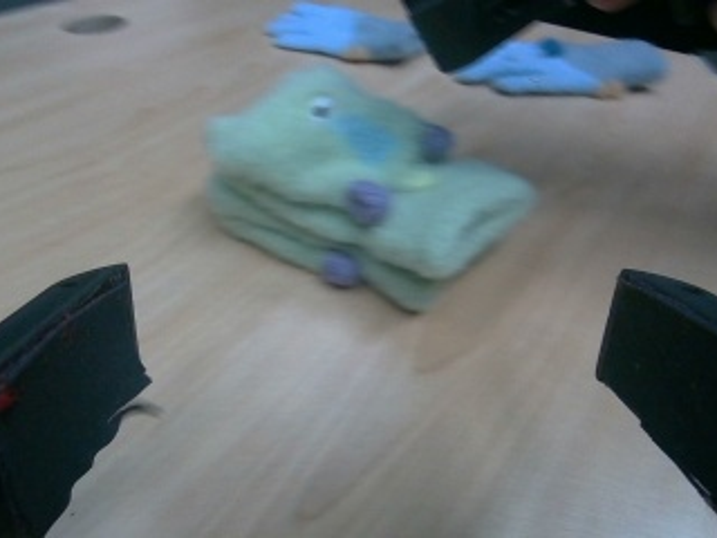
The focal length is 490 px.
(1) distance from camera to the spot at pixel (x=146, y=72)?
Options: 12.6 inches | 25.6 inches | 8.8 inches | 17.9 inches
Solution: 12.6 inches
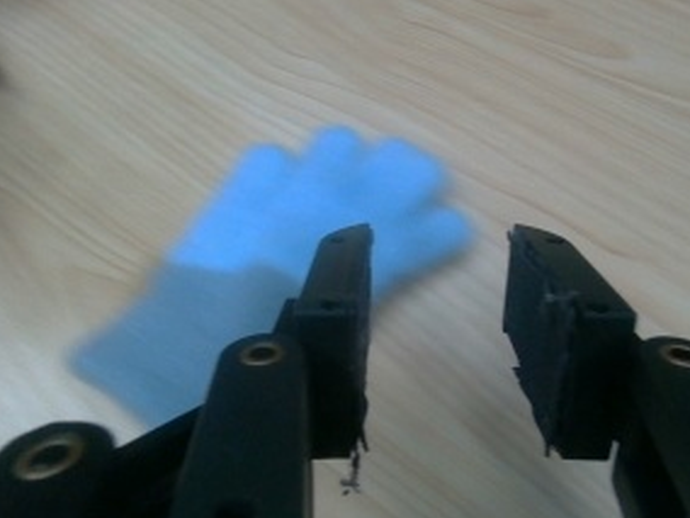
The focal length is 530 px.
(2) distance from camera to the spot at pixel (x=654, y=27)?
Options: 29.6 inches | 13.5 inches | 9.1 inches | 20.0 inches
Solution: 9.1 inches
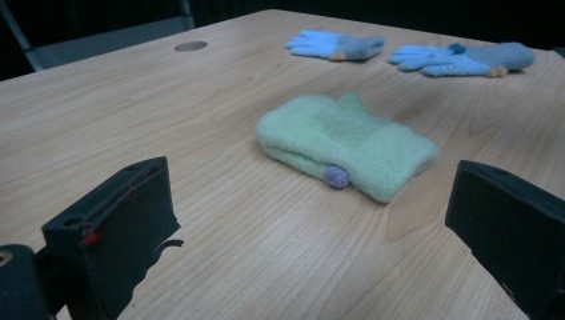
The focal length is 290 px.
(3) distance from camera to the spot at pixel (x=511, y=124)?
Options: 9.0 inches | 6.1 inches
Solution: 9.0 inches
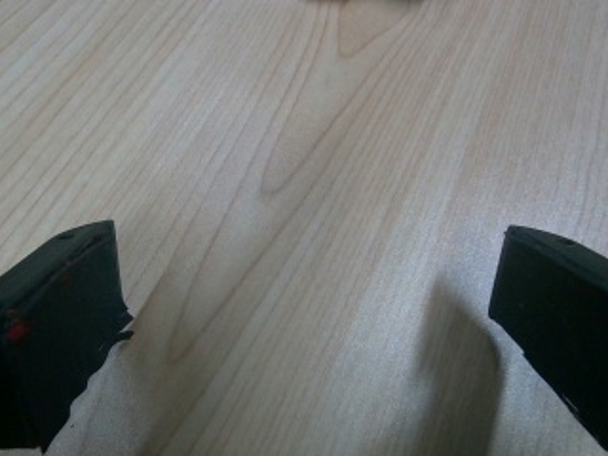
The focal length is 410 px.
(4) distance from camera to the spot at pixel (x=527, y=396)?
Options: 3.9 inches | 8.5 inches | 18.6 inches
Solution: 3.9 inches
